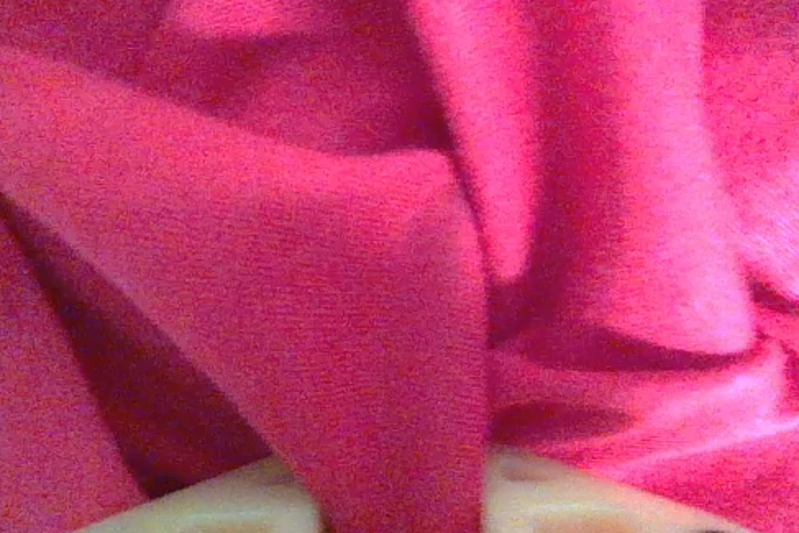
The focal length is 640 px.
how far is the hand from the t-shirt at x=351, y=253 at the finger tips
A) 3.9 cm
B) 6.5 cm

A

